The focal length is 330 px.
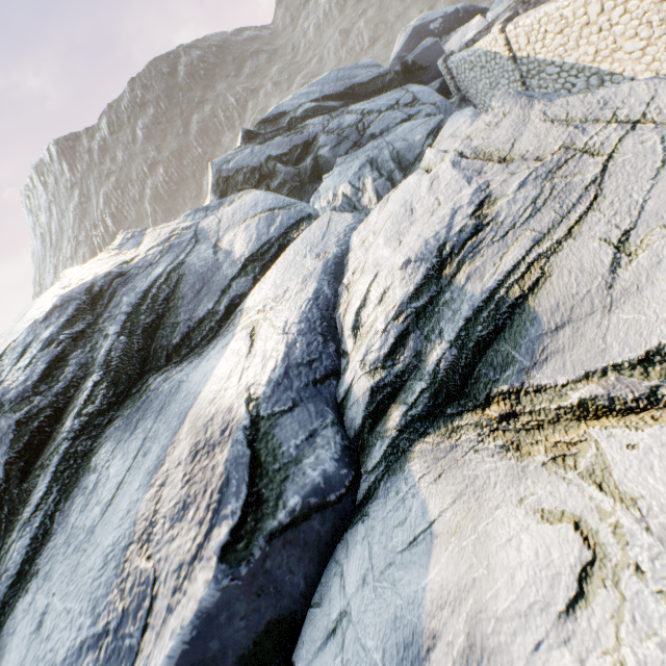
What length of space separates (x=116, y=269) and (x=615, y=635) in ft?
40.1

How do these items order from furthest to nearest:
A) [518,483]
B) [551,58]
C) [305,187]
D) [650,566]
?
[305,187] → [551,58] → [518,483] → [650,566]

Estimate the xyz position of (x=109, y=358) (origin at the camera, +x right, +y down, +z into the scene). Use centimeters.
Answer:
(-508, 58, 759)

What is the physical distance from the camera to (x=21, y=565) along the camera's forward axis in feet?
16.8

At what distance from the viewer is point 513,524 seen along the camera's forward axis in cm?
227

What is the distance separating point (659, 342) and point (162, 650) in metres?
4.31

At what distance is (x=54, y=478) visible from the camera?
19.4 ft

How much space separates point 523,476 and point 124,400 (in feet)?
24.9

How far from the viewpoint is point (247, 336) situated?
5.93 metres

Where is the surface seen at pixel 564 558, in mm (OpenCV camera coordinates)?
(1363, 1327, 1961)

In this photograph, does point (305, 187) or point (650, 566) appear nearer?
point (650, 566)

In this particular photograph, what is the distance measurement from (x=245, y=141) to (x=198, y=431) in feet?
59.9

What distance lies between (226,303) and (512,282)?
6629 mm

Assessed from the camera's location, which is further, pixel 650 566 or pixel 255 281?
pixel 255 281

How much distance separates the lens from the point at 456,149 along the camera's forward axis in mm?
4484

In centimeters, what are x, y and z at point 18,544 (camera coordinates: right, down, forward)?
(-498, 335, 527)

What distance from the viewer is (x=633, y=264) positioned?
2.46m

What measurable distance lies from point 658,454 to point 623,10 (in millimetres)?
10765

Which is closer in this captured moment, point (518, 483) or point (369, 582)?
point (518, 483)

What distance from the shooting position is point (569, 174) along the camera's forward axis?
10.2ft

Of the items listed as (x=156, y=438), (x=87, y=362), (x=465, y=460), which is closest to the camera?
(x=465, y=460)

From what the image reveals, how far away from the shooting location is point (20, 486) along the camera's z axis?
608 cm

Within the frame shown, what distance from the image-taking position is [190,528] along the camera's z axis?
3.41 metres
